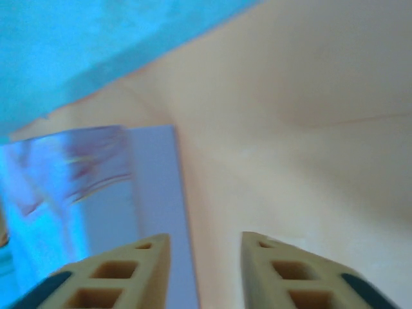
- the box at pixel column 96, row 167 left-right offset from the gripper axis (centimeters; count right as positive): -5.1
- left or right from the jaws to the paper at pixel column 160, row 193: left
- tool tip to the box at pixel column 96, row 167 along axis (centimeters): 3.3
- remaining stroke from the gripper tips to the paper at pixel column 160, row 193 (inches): 2.1
